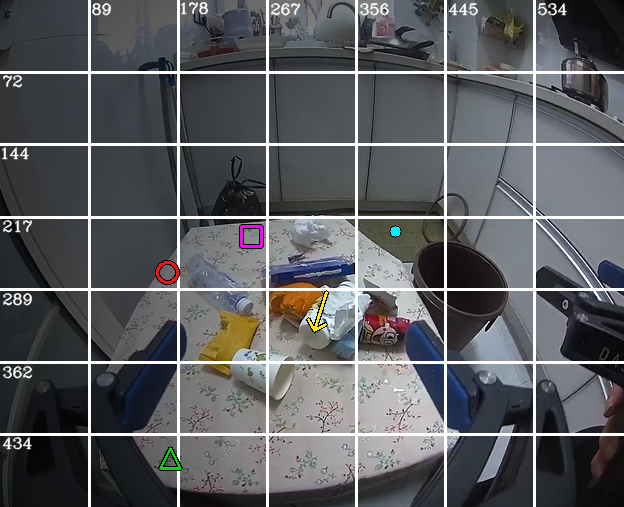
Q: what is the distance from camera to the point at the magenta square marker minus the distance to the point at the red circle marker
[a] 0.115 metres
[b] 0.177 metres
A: [a] 0.115 metres
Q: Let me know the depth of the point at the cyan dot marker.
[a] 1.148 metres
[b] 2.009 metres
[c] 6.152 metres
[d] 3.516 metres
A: [a] 1.148 metres
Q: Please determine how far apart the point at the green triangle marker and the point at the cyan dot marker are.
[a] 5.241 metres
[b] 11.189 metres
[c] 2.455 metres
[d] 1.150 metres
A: [d] 1.150 metres
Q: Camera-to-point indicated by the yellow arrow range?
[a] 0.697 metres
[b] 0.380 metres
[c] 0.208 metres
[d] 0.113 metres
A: [b] 0.380 metres
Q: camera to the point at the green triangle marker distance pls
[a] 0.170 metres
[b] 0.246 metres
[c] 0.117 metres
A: [b] 0.246 metres
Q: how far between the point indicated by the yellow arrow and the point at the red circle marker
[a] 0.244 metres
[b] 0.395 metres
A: [b] 0.395 metres
